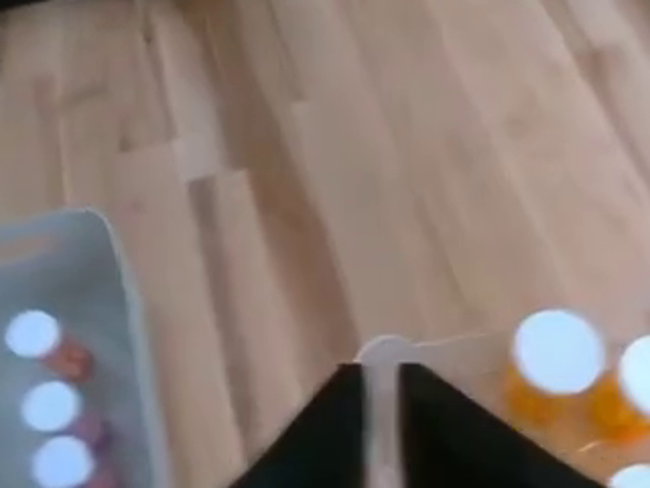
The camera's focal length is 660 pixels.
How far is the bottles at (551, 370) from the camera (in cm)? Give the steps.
Real size: about 4.1 cm
Edges: (516, 334), (576, 395)
Apparent size = sqrt((576 - 516)^2 + (395 - 334)^2) = 86 px
Distance = focal length * real size / apparent size = 660 * 4.1 / 86 = 31.5 cm
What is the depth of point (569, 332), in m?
0.340
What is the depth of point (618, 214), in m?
0.449
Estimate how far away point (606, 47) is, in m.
0.513
